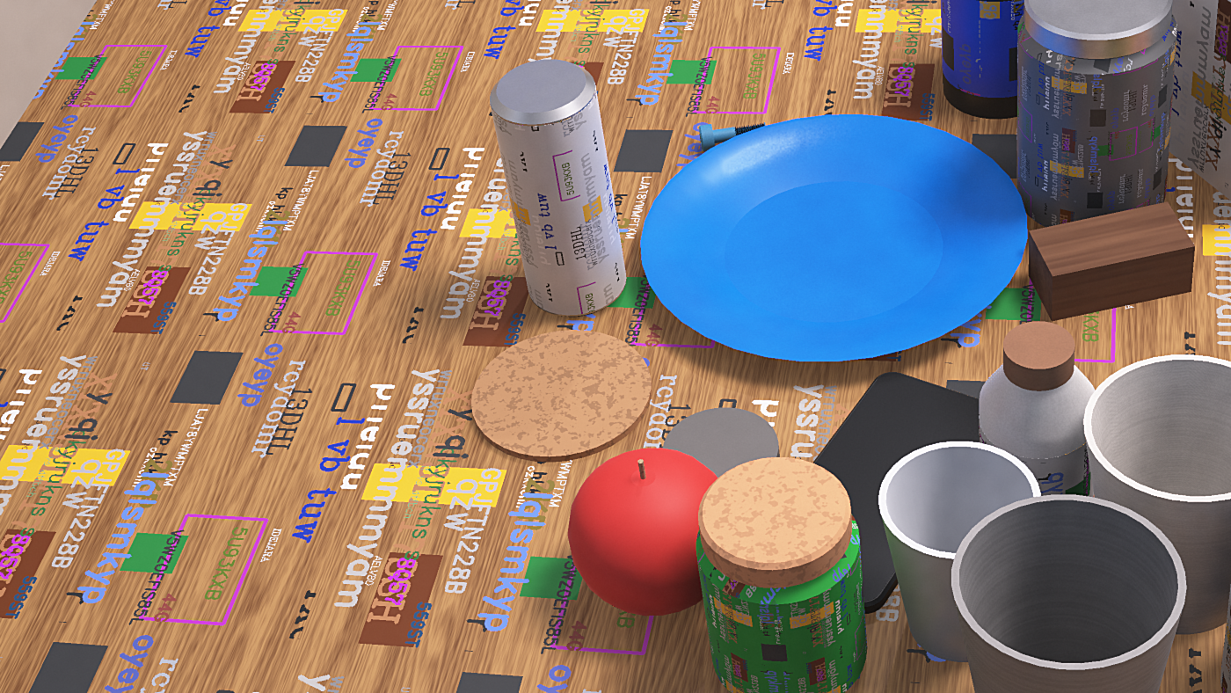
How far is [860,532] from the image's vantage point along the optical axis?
946 millimetres

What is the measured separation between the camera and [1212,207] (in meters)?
1.094

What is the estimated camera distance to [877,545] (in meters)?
0.939

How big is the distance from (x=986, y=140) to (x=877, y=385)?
0.702 ft

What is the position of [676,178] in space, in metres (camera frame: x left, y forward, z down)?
(-0.034, 1.142, -0.093)

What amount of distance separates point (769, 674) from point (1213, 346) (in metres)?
0.310

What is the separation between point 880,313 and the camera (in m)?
1.060

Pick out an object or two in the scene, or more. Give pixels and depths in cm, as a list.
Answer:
- cup (1172, 453): 90.5 cm
- block (1110, 261): 102.8 cm

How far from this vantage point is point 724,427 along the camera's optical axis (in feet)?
3.257

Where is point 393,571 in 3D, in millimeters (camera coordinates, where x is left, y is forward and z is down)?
(105, 977, 106)

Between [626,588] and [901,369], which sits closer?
[626,588]

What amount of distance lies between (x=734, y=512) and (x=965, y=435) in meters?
0.183

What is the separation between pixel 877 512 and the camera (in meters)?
0.954

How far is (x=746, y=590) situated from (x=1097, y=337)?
0.292m

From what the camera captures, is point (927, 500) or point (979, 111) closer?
point (927, 500)

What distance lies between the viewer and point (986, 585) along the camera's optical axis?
32.48 inches

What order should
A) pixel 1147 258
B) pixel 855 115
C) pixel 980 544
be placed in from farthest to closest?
pixel 855 115 → pixel 1147 258 → pixel 980 544

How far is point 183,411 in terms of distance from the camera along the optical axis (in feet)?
3.539
